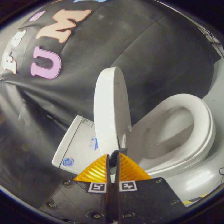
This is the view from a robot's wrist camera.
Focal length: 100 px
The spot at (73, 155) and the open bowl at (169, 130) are 45 cm apart.
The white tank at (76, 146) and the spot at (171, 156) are 38 cm apart.
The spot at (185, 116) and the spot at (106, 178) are 41 cm apart.
